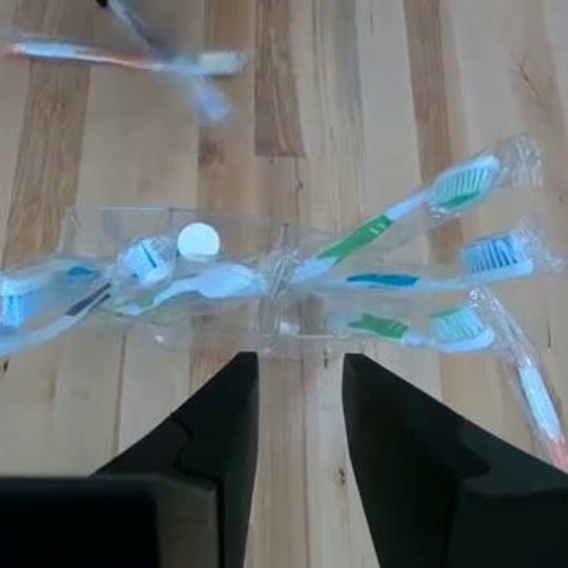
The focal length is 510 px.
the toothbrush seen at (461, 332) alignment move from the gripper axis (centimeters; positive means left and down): (-6.3, 2.4)
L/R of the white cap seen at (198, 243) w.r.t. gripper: left
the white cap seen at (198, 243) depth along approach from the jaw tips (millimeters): 165
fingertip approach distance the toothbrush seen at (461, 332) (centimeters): 6.9
